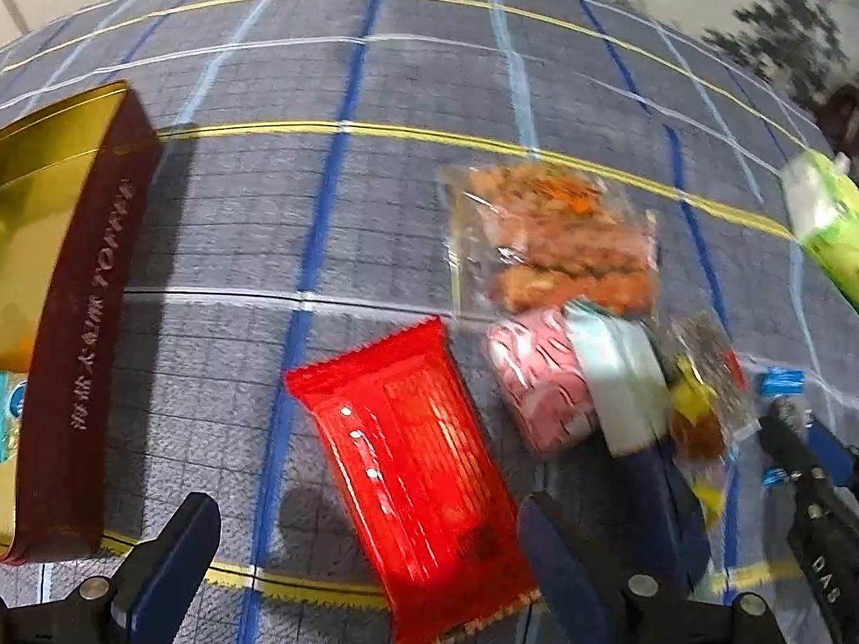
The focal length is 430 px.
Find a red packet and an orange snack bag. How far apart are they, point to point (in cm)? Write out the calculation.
Red packet: pixel (415, 487), depth ≈ 14.2 cm
Orange snack bag: pixel (555, 241), depth ≈ 15.3 cm
Offset in the image plane ≈ 10.7 cm
Depth offset = 15.3 - 14.2 = 1.1 cm
Straight-line distance = √(offset in the image plane² + depth offset²) = √(10.7² + 1.1²) = 10.8 cm
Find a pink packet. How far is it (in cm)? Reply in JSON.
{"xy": [541, 382], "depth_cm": 14.1}
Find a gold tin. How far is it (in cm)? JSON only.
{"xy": [71, 340], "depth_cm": 13.7}
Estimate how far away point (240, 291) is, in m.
0.177
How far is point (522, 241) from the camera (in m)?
0.154
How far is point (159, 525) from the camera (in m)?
0.149
